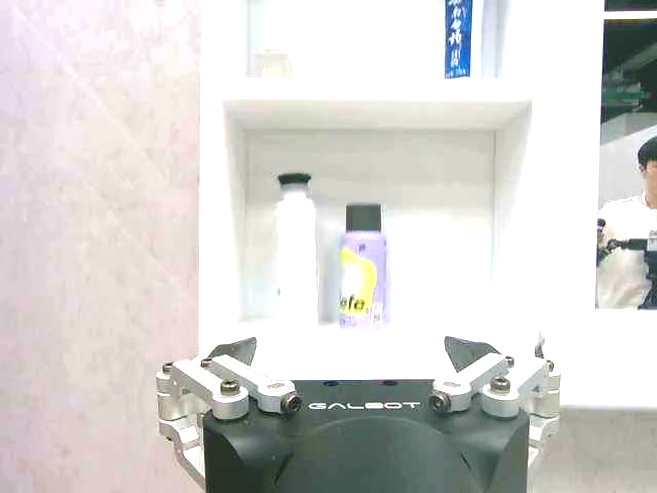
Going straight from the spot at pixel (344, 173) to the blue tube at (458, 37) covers 172 mm.
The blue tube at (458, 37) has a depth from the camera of 390 mm.
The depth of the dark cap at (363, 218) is 372 mm.
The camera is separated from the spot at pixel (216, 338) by 344 mm.
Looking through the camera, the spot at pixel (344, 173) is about 431 mm away.
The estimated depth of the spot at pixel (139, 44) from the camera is 440 mm.
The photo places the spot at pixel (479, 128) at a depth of 414 mm.
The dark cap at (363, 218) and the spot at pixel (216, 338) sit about 169 mm from each other.
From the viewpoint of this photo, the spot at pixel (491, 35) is 408 mm away.
